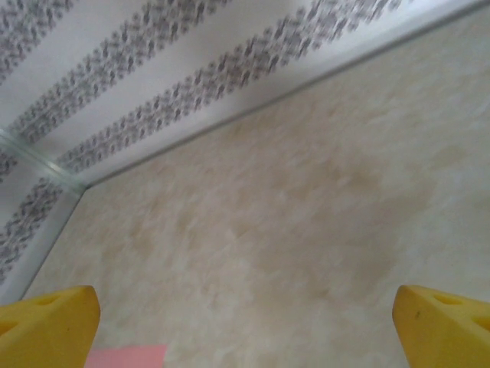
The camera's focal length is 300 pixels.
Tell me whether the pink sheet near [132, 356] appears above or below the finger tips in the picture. The pink sheet near [132, 356] appears below the finger tips in the picture.
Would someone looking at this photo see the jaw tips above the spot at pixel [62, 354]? Yes.
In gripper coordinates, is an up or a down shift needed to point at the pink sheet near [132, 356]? It's down.
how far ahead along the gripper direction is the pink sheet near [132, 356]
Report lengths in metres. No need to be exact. That'd be 0.18m.
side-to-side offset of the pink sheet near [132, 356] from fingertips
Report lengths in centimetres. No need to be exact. I'd say 14cm left.
